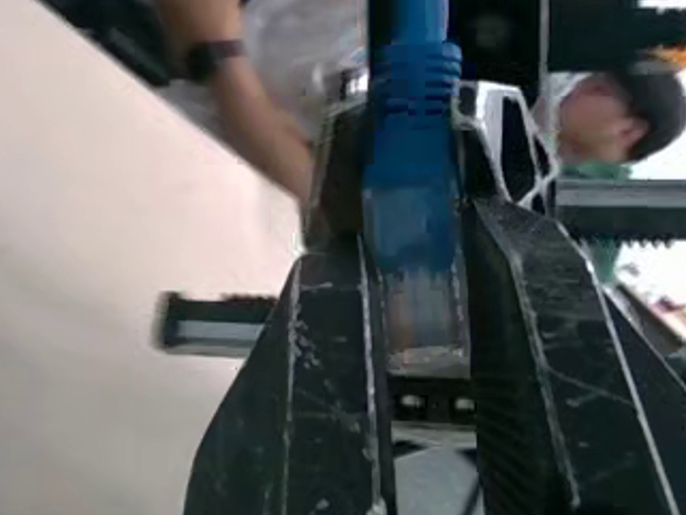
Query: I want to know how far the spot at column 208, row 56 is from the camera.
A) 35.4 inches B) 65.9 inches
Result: A)
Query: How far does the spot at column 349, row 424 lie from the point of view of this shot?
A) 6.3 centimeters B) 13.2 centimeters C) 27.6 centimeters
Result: A)
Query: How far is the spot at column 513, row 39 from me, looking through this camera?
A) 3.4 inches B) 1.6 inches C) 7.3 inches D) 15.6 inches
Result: C)
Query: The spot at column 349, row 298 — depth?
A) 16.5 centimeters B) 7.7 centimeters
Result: B)
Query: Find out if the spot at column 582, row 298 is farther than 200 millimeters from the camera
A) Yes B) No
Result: B)
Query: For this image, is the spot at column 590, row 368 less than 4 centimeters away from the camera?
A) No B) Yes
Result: A)
